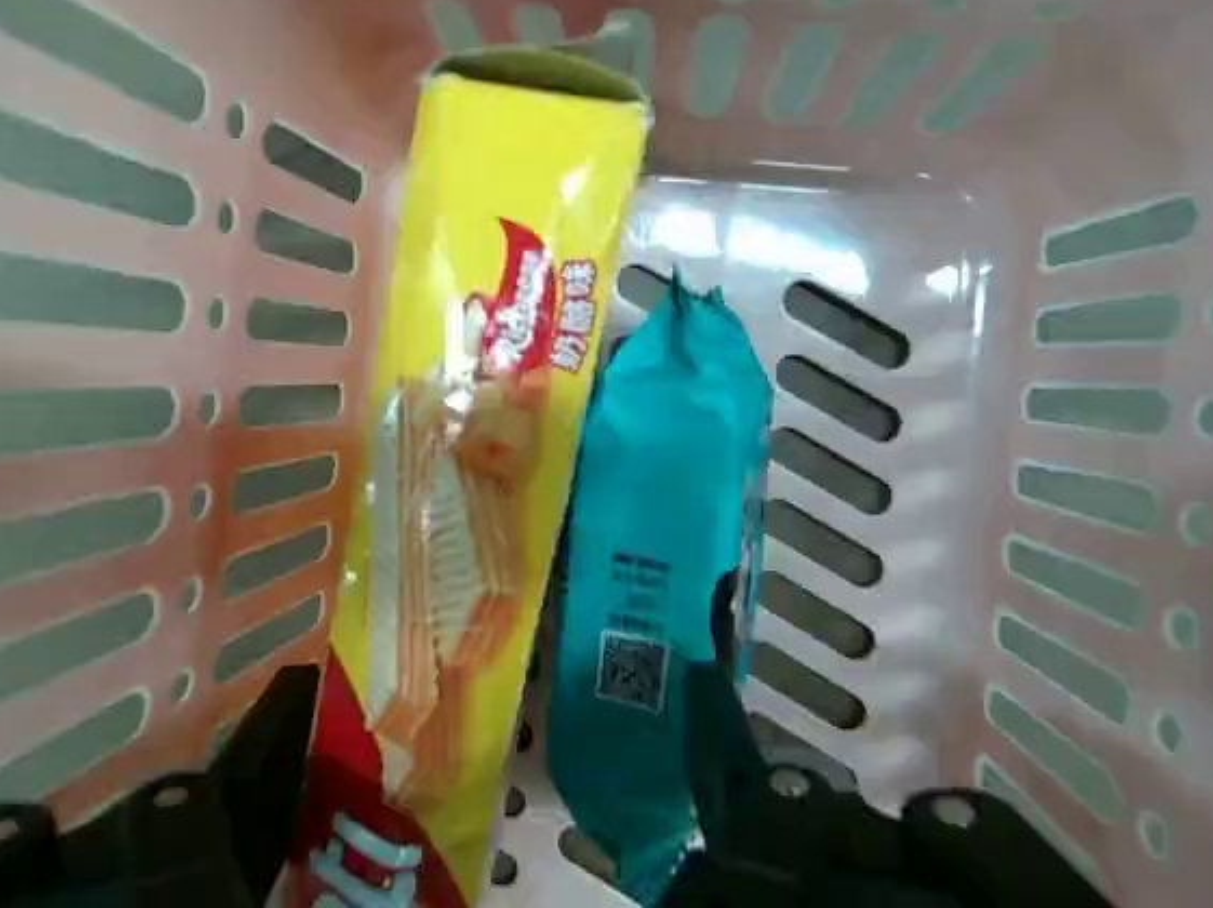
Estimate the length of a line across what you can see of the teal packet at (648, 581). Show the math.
True size ≈ 11.3 cm
Endpoints: (596, 842), (706, 293)
Size in pixels = √((706 - 596)² + (842 - 293)²) = 560 px
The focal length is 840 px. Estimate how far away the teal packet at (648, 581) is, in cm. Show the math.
Distance from the camera = focal length × true size / size in pixels = 840 × 11.3 / 560 = 16.9 cm
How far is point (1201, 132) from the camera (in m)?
0.135
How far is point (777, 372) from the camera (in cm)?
20.7
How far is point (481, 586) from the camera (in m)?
0.117
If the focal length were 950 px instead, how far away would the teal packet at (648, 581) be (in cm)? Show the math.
Distance from the camera = focal length × true size / size in pixels = 950 × 11.3 / 560 = 19.2 cm
